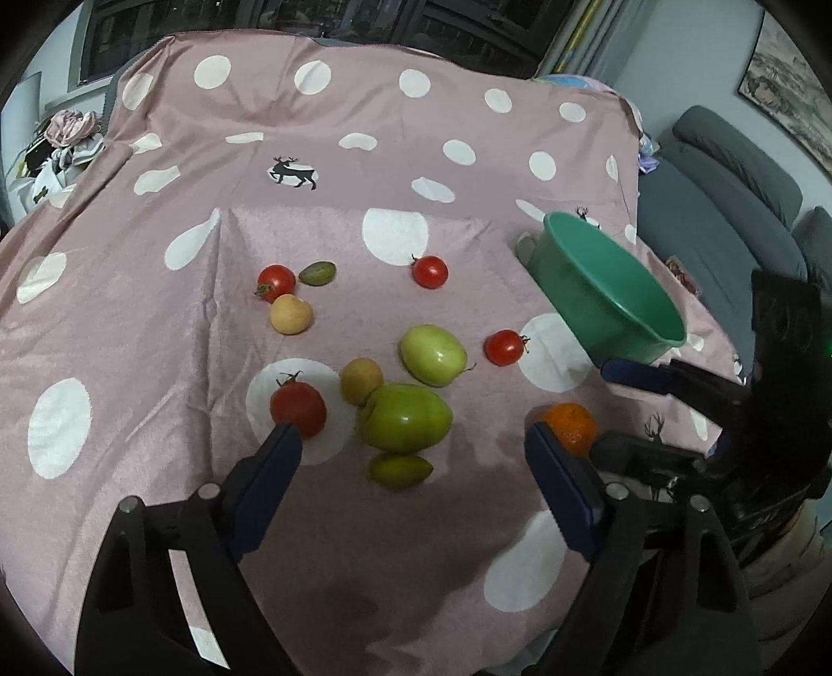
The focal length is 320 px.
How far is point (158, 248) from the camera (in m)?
0.204
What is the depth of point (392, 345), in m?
0.229
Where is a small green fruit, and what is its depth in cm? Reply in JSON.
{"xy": [391, 470], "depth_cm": 15.4}
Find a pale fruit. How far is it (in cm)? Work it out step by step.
Pixel: (362, 376)
Opposite edges: (343, 396), (375, 363)
Apparent span = √((375 − 343)² + (396 − 363)²) = 46 px
Actual span ≈ 2.8 cm
Distance = focal length × actual span ÷ apparent span = 320 × 2.8 ÷ 46 = 19.5 cm
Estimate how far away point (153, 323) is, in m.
0.165
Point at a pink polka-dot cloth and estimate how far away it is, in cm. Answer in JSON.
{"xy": [252, 151], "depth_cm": 35.9}
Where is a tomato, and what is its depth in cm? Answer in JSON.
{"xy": [275, 280], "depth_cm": 20.5}
